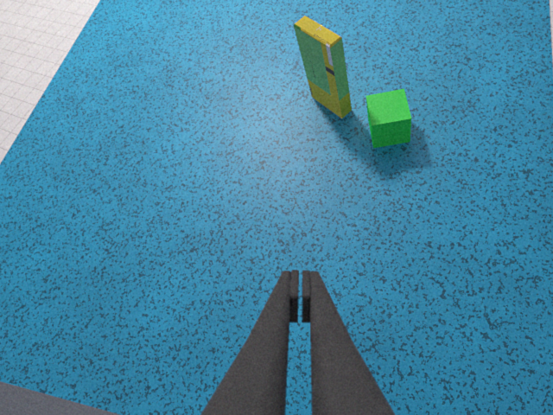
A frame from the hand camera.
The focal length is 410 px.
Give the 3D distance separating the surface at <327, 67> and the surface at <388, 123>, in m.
~0.060 m.
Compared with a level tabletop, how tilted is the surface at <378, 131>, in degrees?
~90°.
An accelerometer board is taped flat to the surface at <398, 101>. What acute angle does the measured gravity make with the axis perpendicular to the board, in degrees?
~0°.
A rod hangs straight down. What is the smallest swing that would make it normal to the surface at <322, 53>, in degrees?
~90°.
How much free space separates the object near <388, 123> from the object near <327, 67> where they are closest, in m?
~0.017 m.
